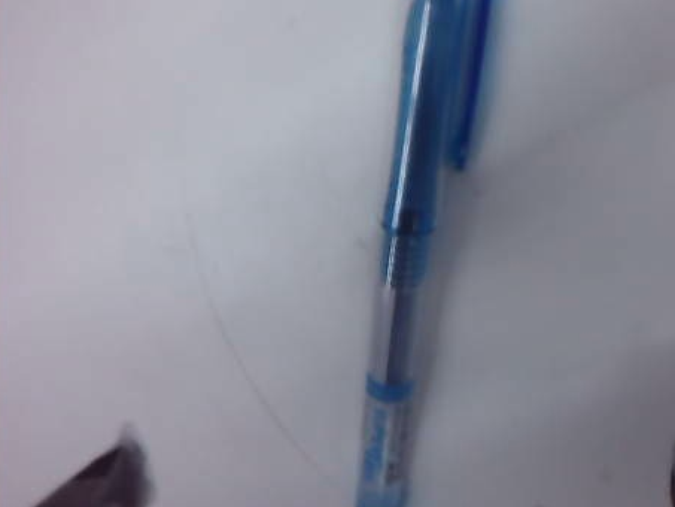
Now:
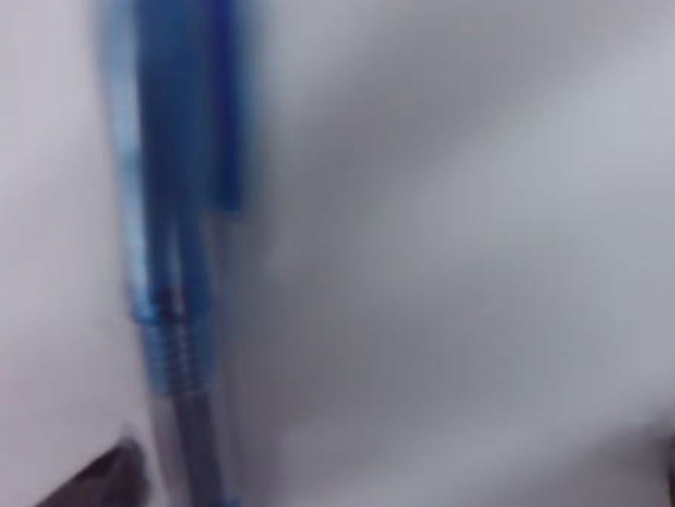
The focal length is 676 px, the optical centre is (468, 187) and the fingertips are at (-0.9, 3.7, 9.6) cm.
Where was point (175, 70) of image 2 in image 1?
[446, 61]
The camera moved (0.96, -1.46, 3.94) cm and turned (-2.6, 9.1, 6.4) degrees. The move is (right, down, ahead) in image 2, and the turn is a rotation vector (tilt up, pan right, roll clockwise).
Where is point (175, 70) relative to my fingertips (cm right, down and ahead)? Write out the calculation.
Match in image 1: (446, 61)
Lens distortion: small
Corrected for the turn = (446, 61) rotated by (2.6, -9.1, -6.4) degrees = (320, 36)
Shift in x = 320 - 175 = 145 px
Pixels from centre = 320 - 468 = -148 px
Depth = (focal length · move right - pixels from centre · move ahead) / shift = (676 · 0.96 - (-148) · 3.94) / 145 = (648.96 - (-583.12)) / 145 = 1232.08 / 145 = 8.5 cm
Right of the camera = (x - centre x) · depth / focal length = (175 - 468) · 8.5 / 676 = -3.7 cm
Down from the camera = (y - centre y) · depth / focal length = (70 - 187) · 8.5 / 676 = -1.5 cm
Offset = (right, down, depth) - fingertips = (-3.7, -1.5, 8.5) - (-0.9, 3.7, 9.6) = (-2.8, -5.2, -1.1) cm
Between the fingers? no
